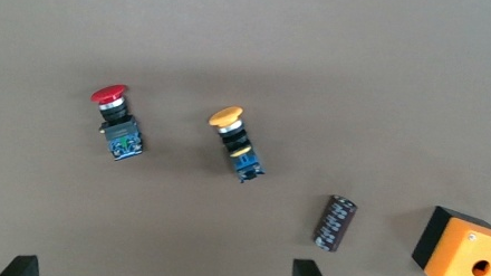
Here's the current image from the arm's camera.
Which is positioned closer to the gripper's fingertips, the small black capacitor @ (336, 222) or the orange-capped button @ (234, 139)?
orange-capped button

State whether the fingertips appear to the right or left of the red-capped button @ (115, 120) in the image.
right

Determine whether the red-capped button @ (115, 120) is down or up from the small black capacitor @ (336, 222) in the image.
up

